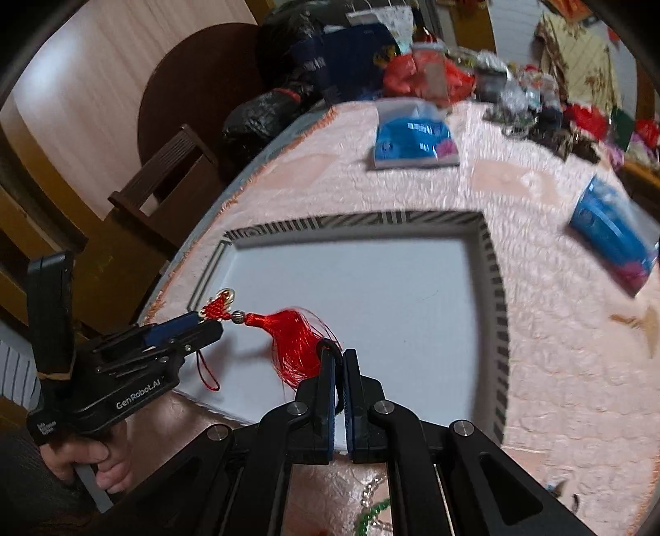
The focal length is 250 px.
- range the wooden chair at 165,165 to the spot at pixel 153,415: 763 mm
- larger camera distance the spot at pixel 415,212 or the wooden chair at 165,165: the wooden chair at 165,165
- the spot at pixel 124,329 z distance from camera: 169 mm
- farther target (the spot at pixel 226,148, the spot at pixel 153,415): the spot at pixel 226,148
- measured distance the spot at pixel 124,329 to the spot at pixel 271,220: 265 mm
